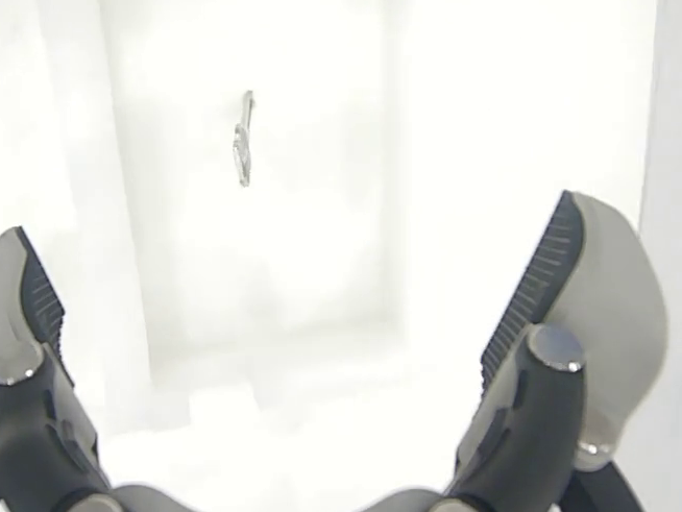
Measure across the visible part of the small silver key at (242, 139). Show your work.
Actual size ≈ 4.1 cm
Opposite edges: (240, 184), (245, 91)
Size in the image = sqrt((245 - 240)^2 + (184 - 91)^2) = 93 px
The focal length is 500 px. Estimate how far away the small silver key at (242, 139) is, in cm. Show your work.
Distance from the camera = focal length * actual size / size in the image = 500 * 4.1 / 93 = 22.0 cm
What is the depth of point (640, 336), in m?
0.083
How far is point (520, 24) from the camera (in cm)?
25.0
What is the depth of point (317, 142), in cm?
22.7
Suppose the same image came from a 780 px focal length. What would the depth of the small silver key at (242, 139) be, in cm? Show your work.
Distance from the camera = focal length * actual size / size in the image = 780 * 4.1 / 93 = 34.4 cm
